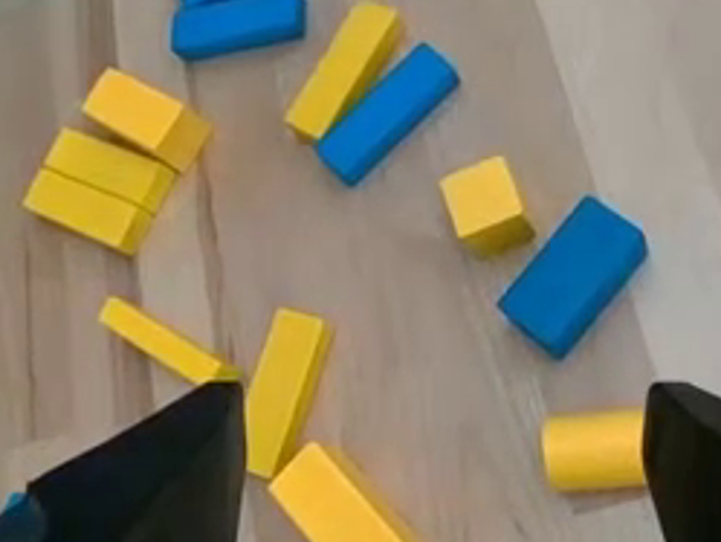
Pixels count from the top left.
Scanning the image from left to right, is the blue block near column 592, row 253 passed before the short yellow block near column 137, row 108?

no

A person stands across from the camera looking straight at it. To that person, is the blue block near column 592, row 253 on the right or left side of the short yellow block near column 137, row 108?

left

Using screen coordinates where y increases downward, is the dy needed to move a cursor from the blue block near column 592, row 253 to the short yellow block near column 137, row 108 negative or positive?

negative

